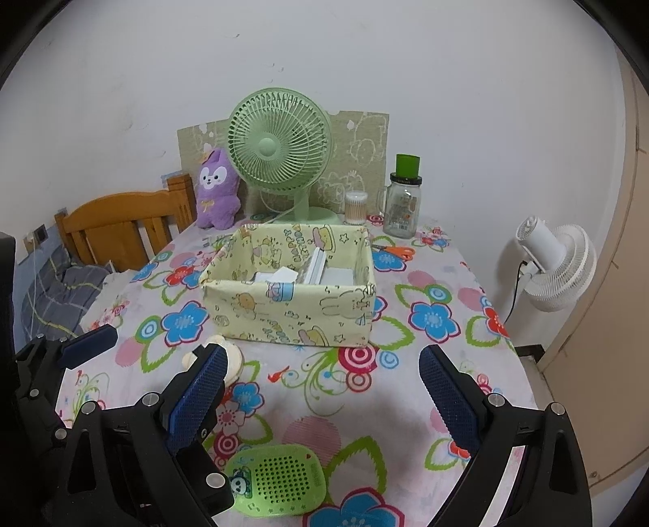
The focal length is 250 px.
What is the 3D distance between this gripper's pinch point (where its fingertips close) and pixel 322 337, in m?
0.159

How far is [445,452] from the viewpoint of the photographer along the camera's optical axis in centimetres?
18.0

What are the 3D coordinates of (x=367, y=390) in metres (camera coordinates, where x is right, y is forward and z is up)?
(0.049, 0.252, -0.124)

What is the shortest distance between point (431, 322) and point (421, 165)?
451mm

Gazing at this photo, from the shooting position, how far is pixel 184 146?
0.583m

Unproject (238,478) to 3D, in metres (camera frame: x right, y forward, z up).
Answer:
(-0.076, 0.161, -0.181)

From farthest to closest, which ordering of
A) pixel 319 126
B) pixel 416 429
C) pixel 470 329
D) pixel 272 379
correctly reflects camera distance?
pixel 319 126 → pixel 470 329 → pixel 272 379 → pixel 416 429

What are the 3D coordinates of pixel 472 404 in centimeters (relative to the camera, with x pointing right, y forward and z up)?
(4.9, 6.4, -4.2)

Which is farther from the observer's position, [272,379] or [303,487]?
[272,379]

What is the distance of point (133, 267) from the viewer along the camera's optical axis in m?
0.814

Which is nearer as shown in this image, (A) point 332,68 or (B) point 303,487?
(B) point 303,487

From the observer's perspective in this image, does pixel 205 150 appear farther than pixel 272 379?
Yes

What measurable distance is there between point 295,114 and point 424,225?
1.397ft

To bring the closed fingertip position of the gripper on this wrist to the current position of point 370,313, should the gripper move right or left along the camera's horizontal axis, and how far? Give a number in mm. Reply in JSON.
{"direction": "right", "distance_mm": 50}

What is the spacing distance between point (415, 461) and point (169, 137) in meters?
0.902

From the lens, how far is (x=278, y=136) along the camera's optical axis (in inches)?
14.74

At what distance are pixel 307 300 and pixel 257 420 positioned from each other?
138mm

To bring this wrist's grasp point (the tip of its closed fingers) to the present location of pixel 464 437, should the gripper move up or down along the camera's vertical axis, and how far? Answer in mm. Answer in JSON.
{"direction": "down", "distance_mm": 17}

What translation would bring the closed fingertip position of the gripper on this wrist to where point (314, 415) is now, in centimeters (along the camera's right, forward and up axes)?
(-1.0, 10.0, -10.5)

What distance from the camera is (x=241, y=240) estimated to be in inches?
14.38

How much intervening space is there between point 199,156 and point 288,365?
2.114 feet

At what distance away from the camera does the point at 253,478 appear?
16.3 centimetres

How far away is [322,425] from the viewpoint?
8.61 inches

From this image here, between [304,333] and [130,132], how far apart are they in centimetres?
86.4

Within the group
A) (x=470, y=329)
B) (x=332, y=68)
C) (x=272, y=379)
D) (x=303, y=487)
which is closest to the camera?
(x=303, y=487)

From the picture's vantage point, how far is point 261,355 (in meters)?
0.293

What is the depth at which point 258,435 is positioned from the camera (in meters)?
0.208
